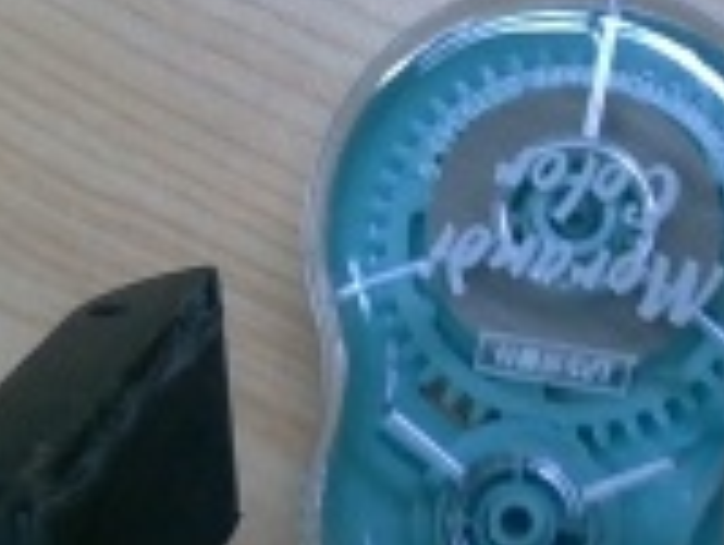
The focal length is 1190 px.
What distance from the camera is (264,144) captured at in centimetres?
13.1

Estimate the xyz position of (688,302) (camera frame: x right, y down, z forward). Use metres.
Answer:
(0.030, 0.003, 0.104)

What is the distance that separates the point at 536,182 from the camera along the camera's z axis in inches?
4.27

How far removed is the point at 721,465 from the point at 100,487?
0.058 m

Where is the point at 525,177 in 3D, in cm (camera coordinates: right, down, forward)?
(1.5, -0.9, 10.9)

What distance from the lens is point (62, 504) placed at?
69 mm

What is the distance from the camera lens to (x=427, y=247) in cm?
10.9

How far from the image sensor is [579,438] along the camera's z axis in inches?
4.13

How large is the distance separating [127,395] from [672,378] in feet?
0.164

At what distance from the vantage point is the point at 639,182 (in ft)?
0.352

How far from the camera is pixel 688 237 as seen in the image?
10.6cm

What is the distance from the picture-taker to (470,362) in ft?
0.350

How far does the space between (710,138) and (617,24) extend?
0.015 m

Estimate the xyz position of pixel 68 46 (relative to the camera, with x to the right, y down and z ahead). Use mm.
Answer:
(-32, -25, 136)

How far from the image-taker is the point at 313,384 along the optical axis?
0.124 meters
